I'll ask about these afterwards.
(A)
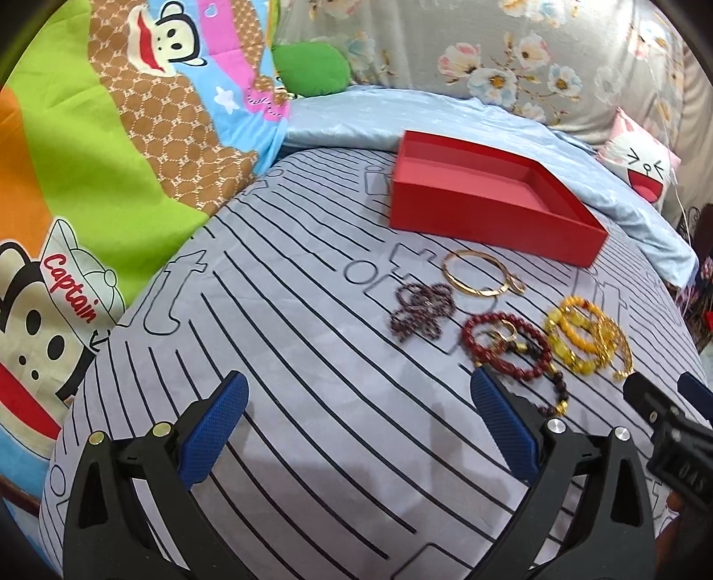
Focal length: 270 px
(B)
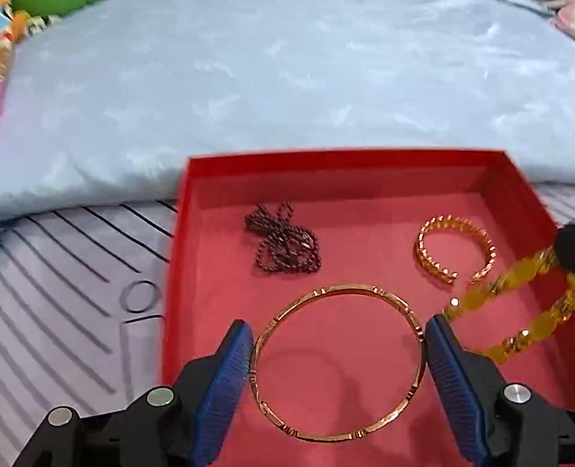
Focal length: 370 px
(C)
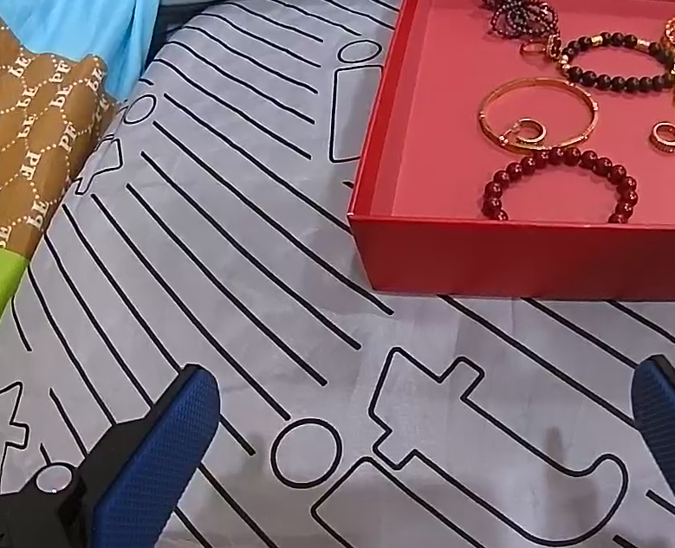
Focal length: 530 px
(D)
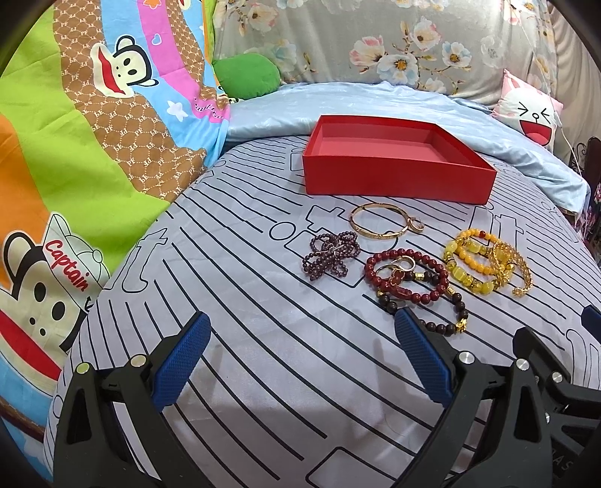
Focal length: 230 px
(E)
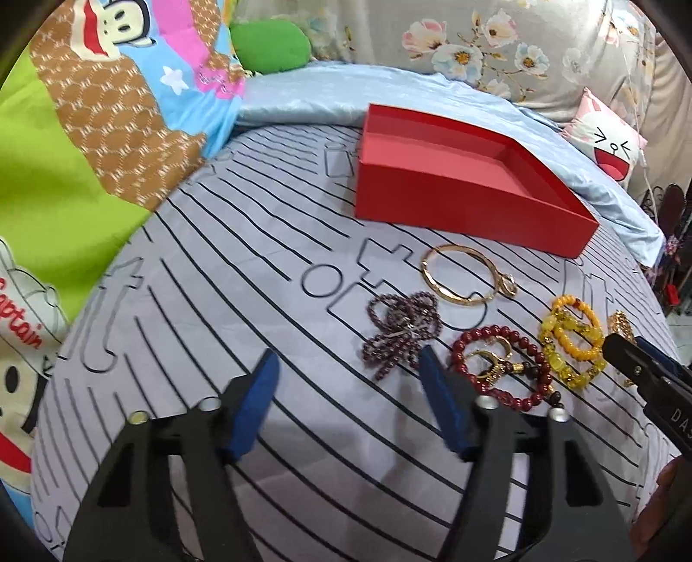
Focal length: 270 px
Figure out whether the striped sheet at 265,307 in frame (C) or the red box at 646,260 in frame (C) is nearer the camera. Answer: Looks like the red box.
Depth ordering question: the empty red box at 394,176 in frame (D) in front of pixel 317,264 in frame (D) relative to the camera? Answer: Nope
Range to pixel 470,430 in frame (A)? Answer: The depth is 12.7 centimetres.
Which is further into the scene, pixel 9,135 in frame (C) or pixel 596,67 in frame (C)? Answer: Farther: pixel 9,135 in frame (C)
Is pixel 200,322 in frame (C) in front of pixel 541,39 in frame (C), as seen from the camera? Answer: Yep
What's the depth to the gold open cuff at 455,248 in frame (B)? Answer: 24.4 centimetres.
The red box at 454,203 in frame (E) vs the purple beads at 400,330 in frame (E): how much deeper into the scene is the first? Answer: That's about 4.2 centimetres.
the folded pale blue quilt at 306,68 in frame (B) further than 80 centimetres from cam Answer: Nope
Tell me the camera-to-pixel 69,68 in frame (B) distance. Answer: The camera is 36.3 centimetres from pixel 69,68 in frame (B).
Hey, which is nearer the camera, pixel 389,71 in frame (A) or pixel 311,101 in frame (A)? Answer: The nearer one is pixel 311,101 in frame (A).
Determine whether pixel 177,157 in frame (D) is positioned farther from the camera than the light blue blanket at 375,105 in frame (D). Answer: Nope
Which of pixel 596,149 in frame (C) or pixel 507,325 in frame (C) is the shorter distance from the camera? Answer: Should be pixel 507,325 in frame (C).
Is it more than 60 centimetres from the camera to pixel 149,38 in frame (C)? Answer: Nope
